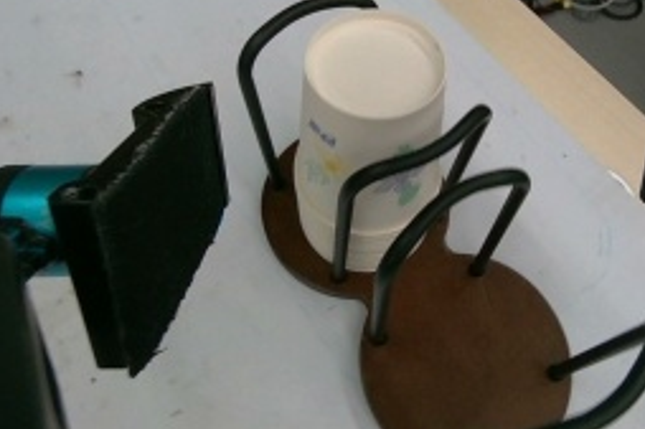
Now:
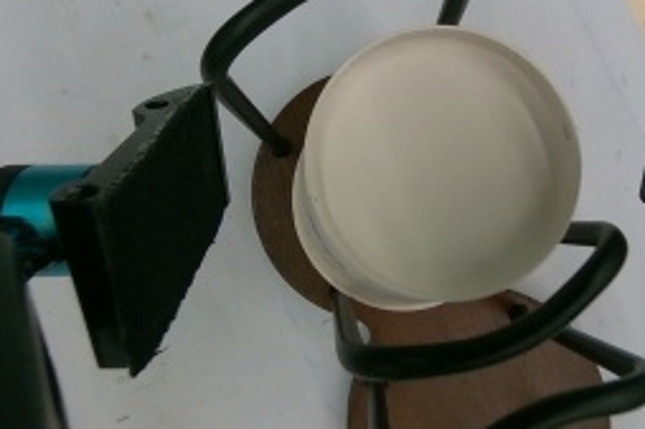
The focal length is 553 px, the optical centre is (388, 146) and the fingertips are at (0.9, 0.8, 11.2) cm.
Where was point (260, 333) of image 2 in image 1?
[282, 326]
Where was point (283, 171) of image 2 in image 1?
[284, 199]
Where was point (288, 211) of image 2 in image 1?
[292, 226]
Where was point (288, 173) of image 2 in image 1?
[287, 200]
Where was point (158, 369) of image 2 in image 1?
[201, 367]
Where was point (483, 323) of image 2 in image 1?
[457, 277]
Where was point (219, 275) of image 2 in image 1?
[243, 286]
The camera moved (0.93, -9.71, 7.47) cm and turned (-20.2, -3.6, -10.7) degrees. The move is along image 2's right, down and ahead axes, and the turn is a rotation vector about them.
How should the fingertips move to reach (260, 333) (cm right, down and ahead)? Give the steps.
Same point in image 1: (282, 326)
Lens distortion: small
With the camera's turn undone = (282, 326) rotated by (20.2, 3.6, 10.7) degrees = (309, 107)
Disparity in y = 107 - 333 = -226 px
Pixels from centre = 107 - 146 = -39 px
Depth = (focal length · move down - pixels from centre · move ahead) / disparity = (553 · (-9.71) - (-39) · 7.47) / (-226) = (-5369.63 - (-291.33)) / (-226) = -5078.3 / (-226) = 22.5 cm
Right of the camera = (x - centre x) · depth / focal length = (260 - 388) · 22.5 / 553 = -5.2 cm
Down from the camera = (y - centre y) · depth / focal length = (333 - 146) · 22.5 / 553 = 7.6 cm
From the fingertips = (right, down, depth) - fingertips = (-5.2, 7.6, 22.5) - (0.9, 0.8, 11.2) = (-6.1, 6.8, 11.3) cm
Would closing now pinch that exact spot? no
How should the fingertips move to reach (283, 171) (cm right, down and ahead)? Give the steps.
Same point in image 1: (284, 199)
Lens distortion: small
With the camera's turn undone = (284, 199) rotated by (20.2, 3.6, 10.7) degrees = (327, -16)
Disparity in y = -16 - 171 = -187 px
Pixels from centre = -16 - 146 = -162 px
Depth = (focal length · move down - pixels from centre · move ahead) / disparity = (553 · (-9.71) - (-162) · 7.47) / (-187) = (-5369.63 - (-1210.14)) / (-187) = -4159.49 / (-187) = 22.2 cm
Right of the camera = (x - centre x) · depth / focal length = (283 - 388) · 22.2 / 553 = -4.2 cm
Down from the camera = (y - centre y) · depth / focal length = (171 - 146) · 22.2 / 553 = 1.0 cm
From the fingertips = (right, down, depth) - fingertips = (-4.2, 1.0, 22.2) - (0.9, 0.8, 11.2) = (-5.1, 0.2, 11.0) cm
Would closing now pinch that exact spot? no
